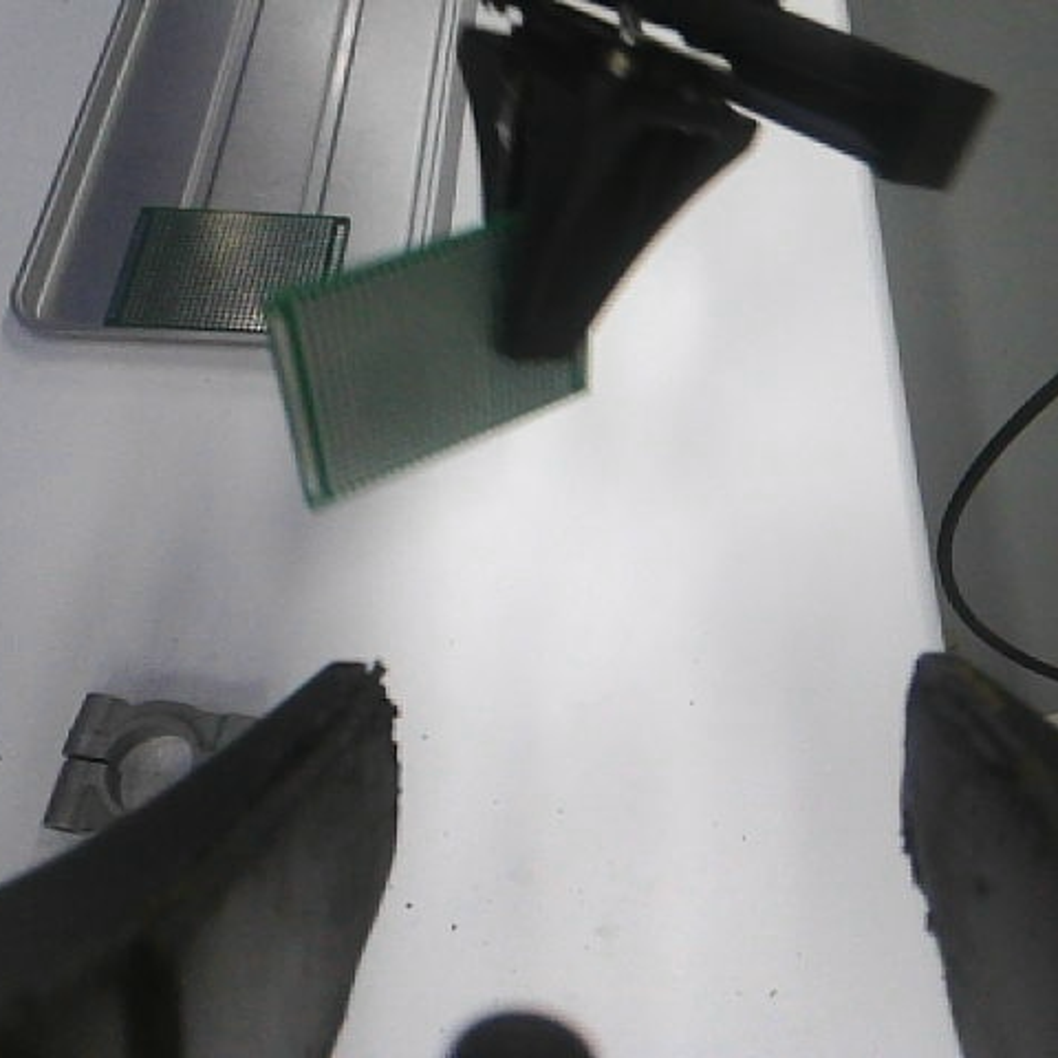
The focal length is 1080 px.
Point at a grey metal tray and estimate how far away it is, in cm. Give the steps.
Pixel: (287, 109)
Endpoints: (58, 170), (452, 170)
Size in the image = 452 - 58 = 394 px
Physical size ≈ 15.9 cm
Distance from the camera = focal length * physical size / size in the image = 1080 * 15.9 / 394 = 43.6 cm
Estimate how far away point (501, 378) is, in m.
0.246
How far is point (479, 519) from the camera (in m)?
0.383
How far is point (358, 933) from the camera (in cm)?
10.7
